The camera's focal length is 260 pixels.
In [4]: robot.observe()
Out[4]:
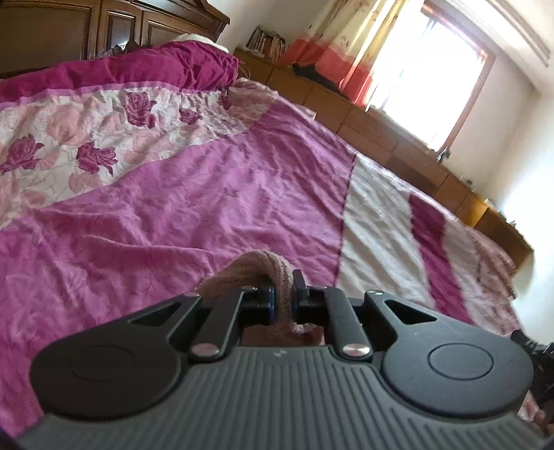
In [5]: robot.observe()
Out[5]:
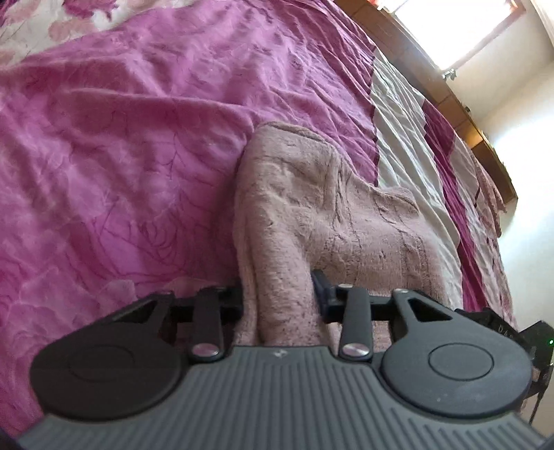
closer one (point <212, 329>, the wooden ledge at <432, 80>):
point <212, 329>
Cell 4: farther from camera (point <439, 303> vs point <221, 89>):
point <221, 89>
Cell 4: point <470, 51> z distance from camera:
195.8 cm
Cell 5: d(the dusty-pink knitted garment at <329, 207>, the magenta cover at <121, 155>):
15.5 cm
